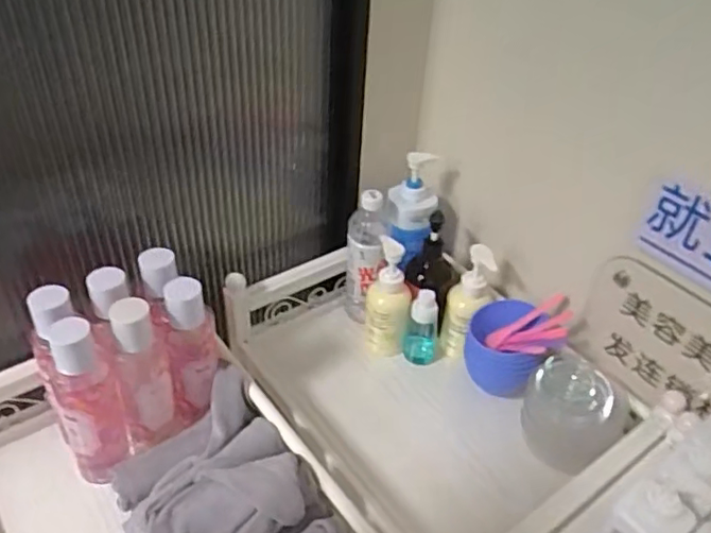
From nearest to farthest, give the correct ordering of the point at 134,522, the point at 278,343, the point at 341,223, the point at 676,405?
the point at 134,522, the point at 676,405, the point at 278,343, the point at 341,223

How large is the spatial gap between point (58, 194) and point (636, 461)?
0.73 meters

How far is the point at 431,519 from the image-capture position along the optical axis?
0.76m

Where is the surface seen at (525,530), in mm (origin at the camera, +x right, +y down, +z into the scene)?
(168, 259, 624)

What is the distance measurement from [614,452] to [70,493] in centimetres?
62.8

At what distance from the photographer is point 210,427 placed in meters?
0.73

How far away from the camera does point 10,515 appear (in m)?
0.72

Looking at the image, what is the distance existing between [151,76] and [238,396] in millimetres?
378

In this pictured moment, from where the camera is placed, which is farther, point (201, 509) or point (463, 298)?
point (463, 298)

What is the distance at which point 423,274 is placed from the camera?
873 millimetres

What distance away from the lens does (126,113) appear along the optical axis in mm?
738

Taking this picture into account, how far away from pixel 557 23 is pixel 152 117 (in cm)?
47.8

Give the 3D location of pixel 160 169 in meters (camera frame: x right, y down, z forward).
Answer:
(-0.245, -0.122, 0.797)

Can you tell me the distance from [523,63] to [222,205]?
1.528 ft

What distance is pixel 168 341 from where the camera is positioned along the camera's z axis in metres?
0.71

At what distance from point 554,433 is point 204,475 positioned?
39.6cm

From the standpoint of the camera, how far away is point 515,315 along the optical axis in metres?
0.81

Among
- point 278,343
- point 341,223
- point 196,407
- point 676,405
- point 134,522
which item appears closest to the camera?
point 134,522

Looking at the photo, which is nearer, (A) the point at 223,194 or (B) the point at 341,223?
(A) the point at 223,194

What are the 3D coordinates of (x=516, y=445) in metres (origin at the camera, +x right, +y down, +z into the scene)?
(0.198, 0.221, 0.783)

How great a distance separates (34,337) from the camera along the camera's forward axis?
0.69m

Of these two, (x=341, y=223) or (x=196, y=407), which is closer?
(x=196, y=407)

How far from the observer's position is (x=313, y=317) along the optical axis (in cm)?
92.9
